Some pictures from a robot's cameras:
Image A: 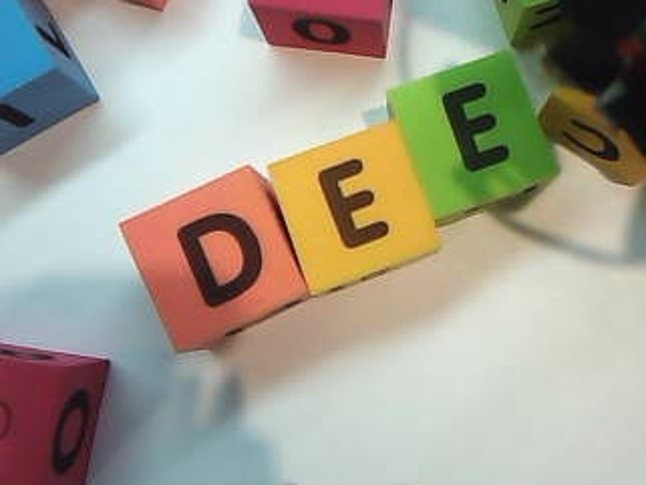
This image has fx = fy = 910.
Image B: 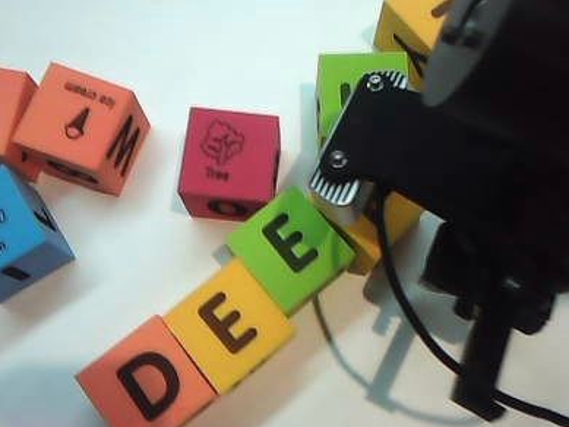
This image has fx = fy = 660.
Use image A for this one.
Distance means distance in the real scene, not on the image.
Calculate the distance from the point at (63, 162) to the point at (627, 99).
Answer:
25.7cm
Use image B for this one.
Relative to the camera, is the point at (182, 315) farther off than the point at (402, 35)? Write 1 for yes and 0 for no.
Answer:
0
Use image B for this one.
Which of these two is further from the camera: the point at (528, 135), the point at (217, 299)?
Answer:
The point at (217, 299)
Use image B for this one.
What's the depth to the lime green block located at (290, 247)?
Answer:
34.9cm
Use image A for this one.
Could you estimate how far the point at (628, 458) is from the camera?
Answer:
36.2cm
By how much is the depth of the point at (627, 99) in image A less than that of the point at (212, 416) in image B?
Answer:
17.2cm
